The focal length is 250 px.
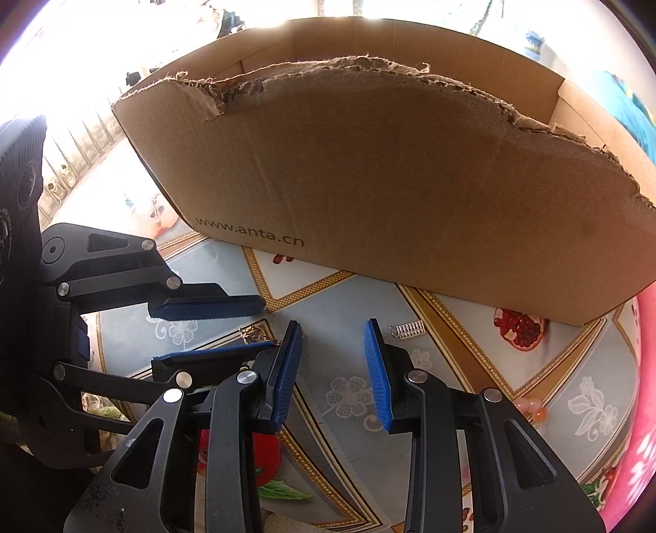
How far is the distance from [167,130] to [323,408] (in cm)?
13.0

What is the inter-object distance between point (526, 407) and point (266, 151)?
16.2 centimetres

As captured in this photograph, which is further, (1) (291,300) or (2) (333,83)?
(1) (291,300)

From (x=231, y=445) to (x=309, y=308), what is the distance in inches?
3.19

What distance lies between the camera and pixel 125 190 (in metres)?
0.178

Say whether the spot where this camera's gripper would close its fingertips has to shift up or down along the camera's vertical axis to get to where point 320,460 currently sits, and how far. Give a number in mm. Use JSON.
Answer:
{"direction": "down", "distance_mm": 46}

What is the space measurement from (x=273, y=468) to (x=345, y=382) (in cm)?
5.4

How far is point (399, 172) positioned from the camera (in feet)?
0.213

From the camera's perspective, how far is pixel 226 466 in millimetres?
39

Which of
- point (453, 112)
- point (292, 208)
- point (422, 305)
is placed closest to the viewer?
point (453, 112)

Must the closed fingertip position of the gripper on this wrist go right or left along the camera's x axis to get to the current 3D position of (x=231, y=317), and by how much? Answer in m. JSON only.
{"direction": "left", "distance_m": 0.050}

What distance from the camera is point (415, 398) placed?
69 mm

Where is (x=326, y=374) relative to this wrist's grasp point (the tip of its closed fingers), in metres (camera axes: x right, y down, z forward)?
(-0.005, 0.009, -0.022)

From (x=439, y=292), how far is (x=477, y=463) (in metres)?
0.085

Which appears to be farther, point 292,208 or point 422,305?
point 422,305

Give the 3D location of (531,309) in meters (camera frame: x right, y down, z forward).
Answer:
(0.106, 0.020, 0.106)

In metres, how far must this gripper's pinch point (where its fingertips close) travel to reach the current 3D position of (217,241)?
0.093

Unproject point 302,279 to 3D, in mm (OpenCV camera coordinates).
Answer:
(-17, 4, 130)

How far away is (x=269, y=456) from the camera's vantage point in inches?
3.48

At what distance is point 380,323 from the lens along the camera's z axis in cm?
11.7

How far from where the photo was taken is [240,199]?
0.321ft

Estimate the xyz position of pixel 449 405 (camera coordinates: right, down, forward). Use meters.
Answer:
(0.032, 0.038, 0.059)

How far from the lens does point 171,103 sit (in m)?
0.056

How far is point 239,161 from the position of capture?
0.253 feet

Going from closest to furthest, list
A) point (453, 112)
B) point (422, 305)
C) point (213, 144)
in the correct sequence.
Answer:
point (453, 112), point (213, 144), point (422, 305)

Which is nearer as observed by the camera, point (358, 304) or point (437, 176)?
point (437, 176)
